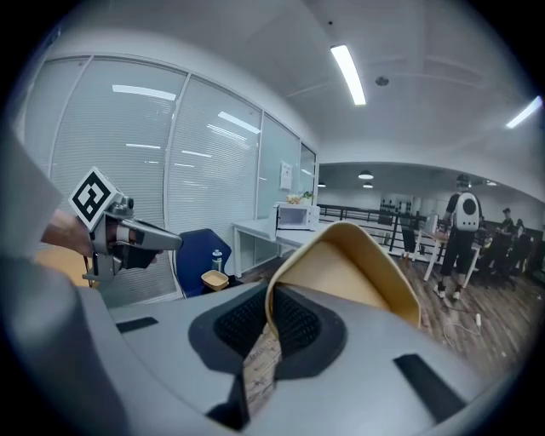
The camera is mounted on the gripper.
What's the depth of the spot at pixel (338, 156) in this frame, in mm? 2904 millimetres.
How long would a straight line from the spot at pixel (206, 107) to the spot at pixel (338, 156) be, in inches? 120.4 inches.
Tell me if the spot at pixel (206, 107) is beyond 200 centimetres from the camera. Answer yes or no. No.
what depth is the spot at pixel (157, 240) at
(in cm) 15.5 centimetres.
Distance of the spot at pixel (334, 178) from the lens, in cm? 435.8 centimetres.
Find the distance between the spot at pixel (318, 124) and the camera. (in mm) 3045 millimetres.
